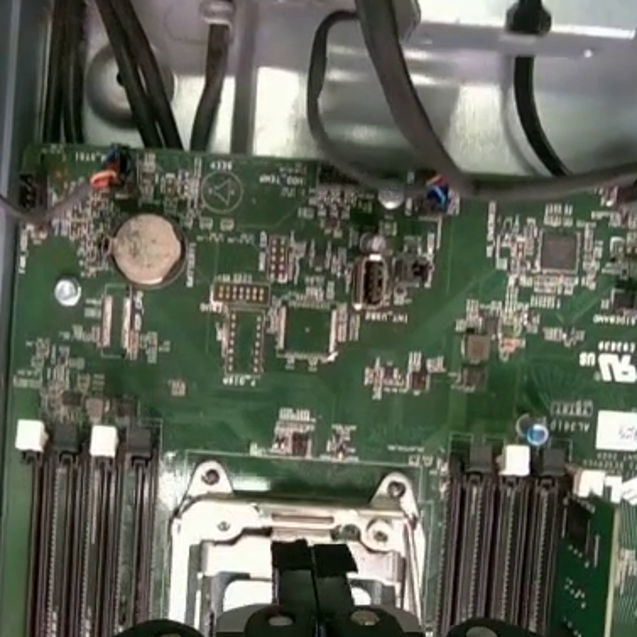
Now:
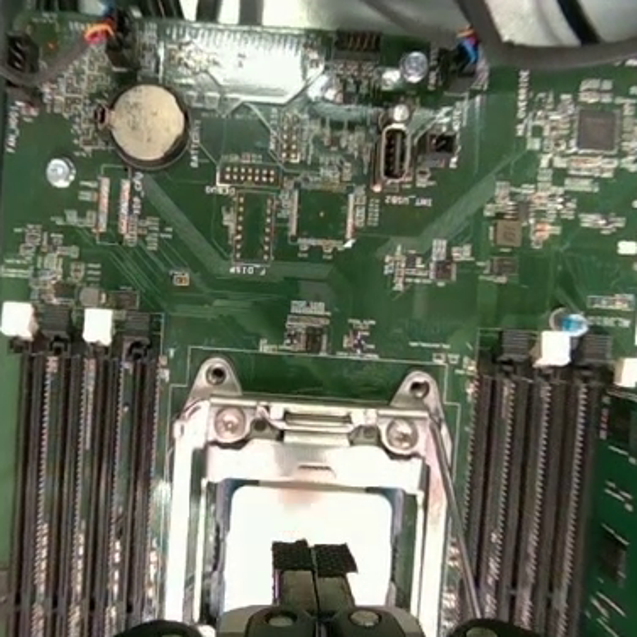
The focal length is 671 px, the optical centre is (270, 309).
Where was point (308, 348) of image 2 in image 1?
[294, 452]
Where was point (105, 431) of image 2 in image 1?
[109, 528]
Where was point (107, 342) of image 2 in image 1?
[111, 455]
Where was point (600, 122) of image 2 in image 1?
[562, 244]
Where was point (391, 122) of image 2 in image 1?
[369, 253]
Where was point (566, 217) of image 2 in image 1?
[531, 331]
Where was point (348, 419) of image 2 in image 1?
[331, 517]
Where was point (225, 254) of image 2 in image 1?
[218, 366]
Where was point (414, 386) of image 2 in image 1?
[392, 485]
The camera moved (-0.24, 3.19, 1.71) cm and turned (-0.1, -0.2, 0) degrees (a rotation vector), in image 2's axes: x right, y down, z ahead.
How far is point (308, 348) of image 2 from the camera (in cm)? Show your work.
Same point in image 1: (294, 452)
Lens distortion: small
Corrected for the turn = (294, 452) rotated by (0.1, 0.2, 0) degrees = (296, 451)
Shift in y = 451 − 348 = 103 px
Pixels from centre = 451 − 309 = 142 px
Depth = (focal length × move down − pixels from centre × move ahead) ÷ shift = (671 × 3.19 − 142 × 1.71) ÷ 103 = (2140.49 − 242.82) ÷ 103 = 1897.67 ÷ 103 = 18.4 cm
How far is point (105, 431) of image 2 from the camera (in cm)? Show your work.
Same point in image 1: (109, 528)
Lens distortion: small
Corrected for the turn = (109, 528) rotated by (0.1, 0.2, 0) degrees = (112, 527)
Shift in y = 527 − 431 = 96 px
Pixels from centre = 527 − 309 = 218 px
Depth = (focal length × move down − pixels from centre × move ahead) ÷ shift = (671 × 3.19 − 218 × 1.71) ÷ 96 = (2140.49 − 372.78) ÷ 96 = 1767.71 ÷ 96 = 18.4 cm
